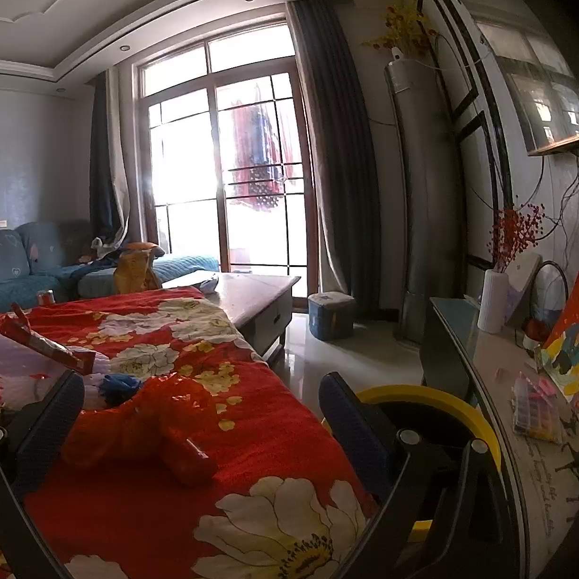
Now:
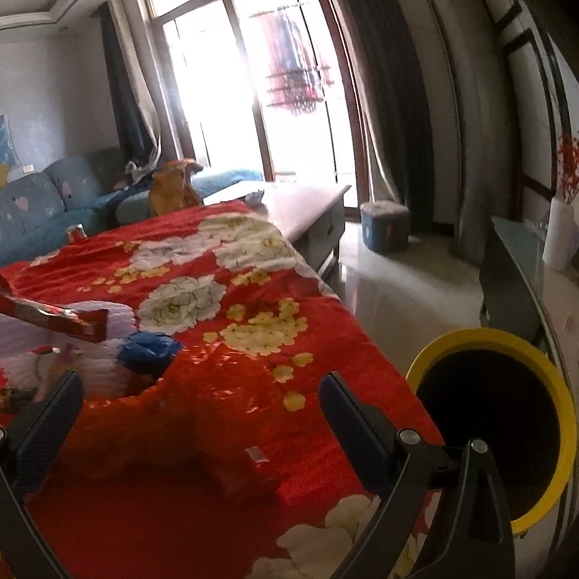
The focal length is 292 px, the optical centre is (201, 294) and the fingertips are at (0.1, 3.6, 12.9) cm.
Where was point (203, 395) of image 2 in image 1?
[165, 399]
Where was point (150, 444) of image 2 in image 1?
[126, 438]
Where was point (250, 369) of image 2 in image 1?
[194, 388]
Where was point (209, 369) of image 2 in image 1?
[170, 385]
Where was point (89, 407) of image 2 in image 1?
[81, 413]
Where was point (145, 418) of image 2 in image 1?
[123, 420]
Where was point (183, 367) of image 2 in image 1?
[152, 385]
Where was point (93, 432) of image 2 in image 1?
[84, 432]
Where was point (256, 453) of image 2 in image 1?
[199, 449]
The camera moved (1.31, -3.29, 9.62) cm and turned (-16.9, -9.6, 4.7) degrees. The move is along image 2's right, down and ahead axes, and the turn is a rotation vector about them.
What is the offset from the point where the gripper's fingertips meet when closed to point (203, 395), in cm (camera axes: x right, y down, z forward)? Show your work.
In image 1: (165, 399)
Lens distortion: small
With the camera's turn undone = (165, 399) rotated by (16.9, 9.6, -4.7) degrees = (220, 309)
Disparity in y = 309 - 395 = -86 px
Pixels from centre = 309 - 294 = 15 px
Depth = (focal length × move down - pixels from centre × move ahead) / disparity = (292 × (-3.29) - 15 × 9.62) / (-86) = (-960.68 - 144.3) / (-86) = -1104.98 / (-86) = 12.8 cm
Right of the camera ≈ 0.1 cm
Down from the camera ≈ 4.6 cm
From the fingertips = (right, down, depth) - fingertips = (0.1, 4.6, 12.8) - (0.1, 3.6, 12.9) = (0.0, 1.0, -0.1) cm
Between the fingers? yes
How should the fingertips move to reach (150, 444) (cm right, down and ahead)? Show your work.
In image 1: (126, 438)
Lens distortion: significant, but it mostly cancels in the depth
With the camera's turn undone = (126, 438) rotated by (16.9, 9.6, -4.7) degrees = (188, 343)
Disparity in y = 343 - 444 = -101 px
Pixels from centre = 343 - 294 = 49 px
Depth = (focal length × move down - pixels from centre × move ahead) / disparity = (292 × (-3.29) - 49 × 9.62) / (-101) = (-960.68 - 471.38) / (-101) = -1432.06 / (-101) = 14.2 cm
Right of the camera ≈ -2.8 cm
Down from the camera ≈ 8.2 cm
From the fingertips = (right, down, depth) - fingertips = (-2.8, 8.2, 14.2) - (0.1, 3.6, 12.9) = (-2.9, 4.6, 1.3) cm
Between the fingers? no
